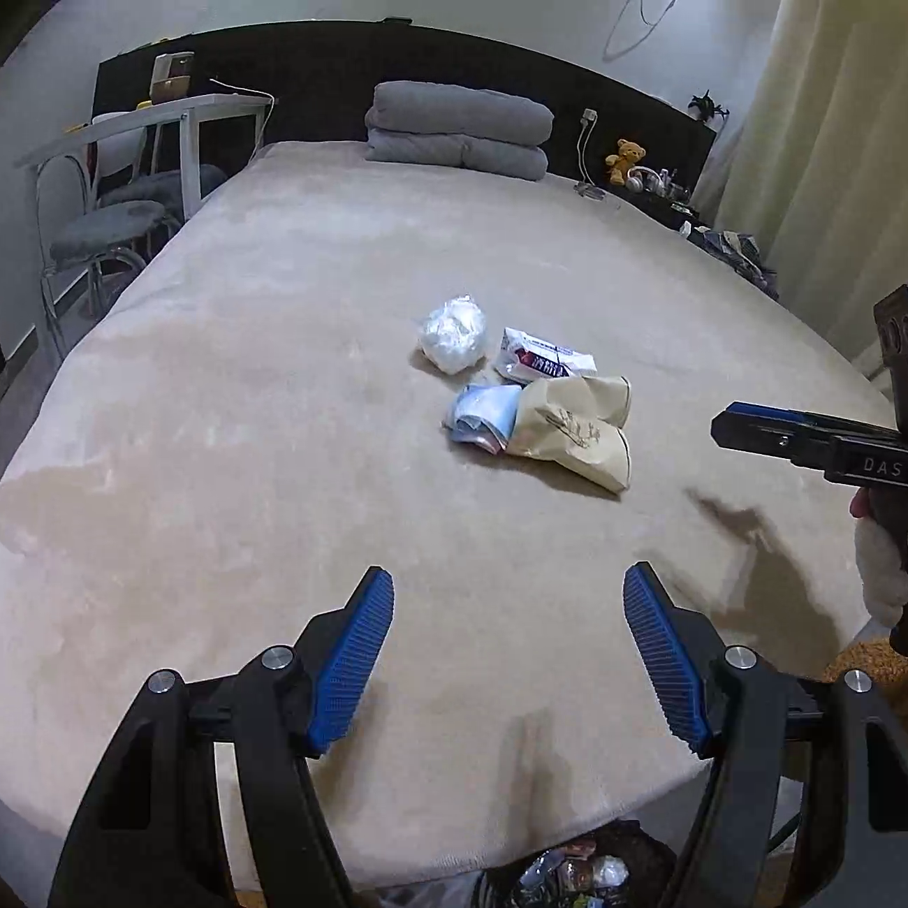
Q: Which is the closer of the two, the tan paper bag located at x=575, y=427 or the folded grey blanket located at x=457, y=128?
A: tan paper bag
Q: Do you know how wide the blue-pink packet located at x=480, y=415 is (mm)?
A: 40
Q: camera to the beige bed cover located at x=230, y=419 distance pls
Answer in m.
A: 0.226
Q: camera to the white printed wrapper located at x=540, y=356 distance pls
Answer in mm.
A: 305
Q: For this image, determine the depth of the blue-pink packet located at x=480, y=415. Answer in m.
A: 0.251
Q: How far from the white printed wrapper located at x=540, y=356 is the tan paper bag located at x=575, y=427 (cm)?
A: 7.2
